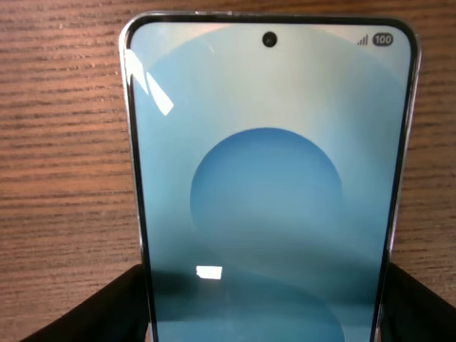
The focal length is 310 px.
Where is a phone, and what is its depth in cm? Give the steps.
Pixel: (269, 96)
Edges: (134, 177), (400, 177)
Size in pixels = 400 - 134 = 266 px
Actual size ≈ 7.0 cm
Distance from the camera = focal length × actual size / size in pixels = 310 × 7.0 / 266 = 8.2 cm
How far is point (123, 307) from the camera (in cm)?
7.5
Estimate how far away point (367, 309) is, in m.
0.091
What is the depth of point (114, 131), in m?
0.086
